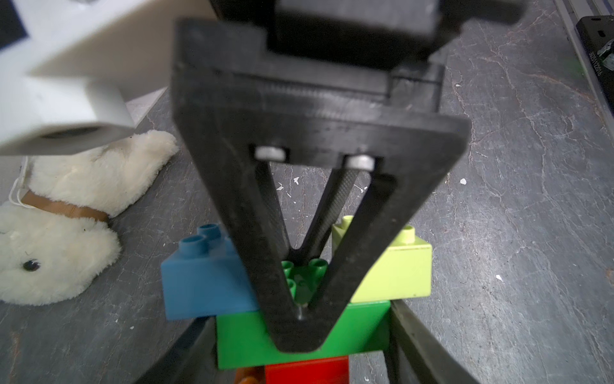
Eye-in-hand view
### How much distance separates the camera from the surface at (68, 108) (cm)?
approximately 6.5 cm

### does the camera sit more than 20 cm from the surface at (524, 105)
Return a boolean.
true

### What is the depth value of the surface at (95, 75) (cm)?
approximately 6.9 cm

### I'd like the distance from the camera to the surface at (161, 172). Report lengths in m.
approximately 0.342 m

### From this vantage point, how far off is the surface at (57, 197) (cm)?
approximately 24.4 cm

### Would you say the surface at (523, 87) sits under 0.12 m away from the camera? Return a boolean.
false

